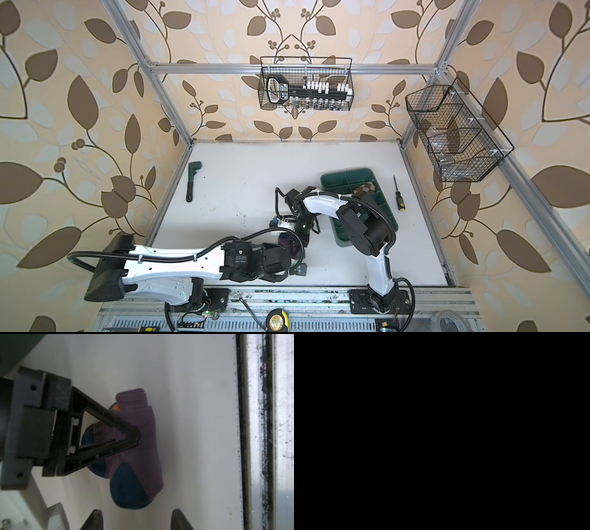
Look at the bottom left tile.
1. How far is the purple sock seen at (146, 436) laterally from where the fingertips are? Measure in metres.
0.011 metres right.
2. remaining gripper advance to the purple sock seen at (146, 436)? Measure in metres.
0.086 metres.
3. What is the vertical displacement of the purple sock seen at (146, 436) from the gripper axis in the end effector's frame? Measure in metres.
0.008 metres up.
